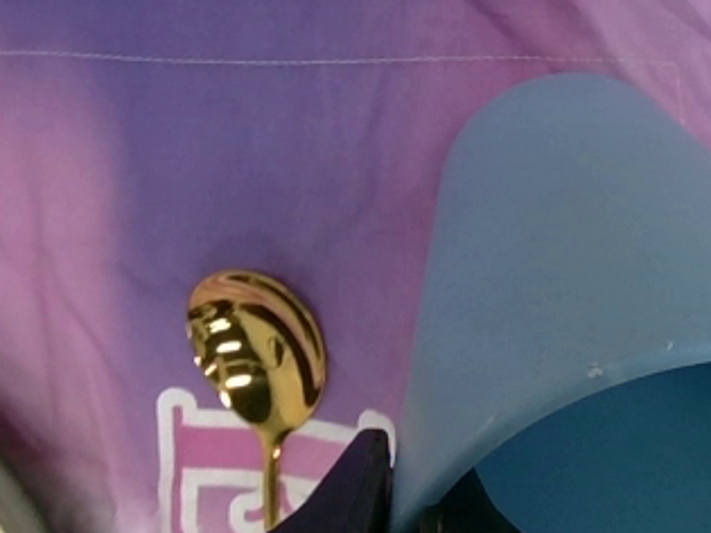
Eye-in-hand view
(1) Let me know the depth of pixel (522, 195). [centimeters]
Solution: 15.5 centimeters
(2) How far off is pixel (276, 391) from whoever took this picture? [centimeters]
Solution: 24.6 centimeters
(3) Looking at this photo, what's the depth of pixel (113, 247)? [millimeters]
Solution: 264 millimeters
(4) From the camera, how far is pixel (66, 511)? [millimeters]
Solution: 283 millimeters
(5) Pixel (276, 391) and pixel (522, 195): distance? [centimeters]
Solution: 11.4 centimeters
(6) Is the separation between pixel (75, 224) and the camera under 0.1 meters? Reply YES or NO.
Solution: NO
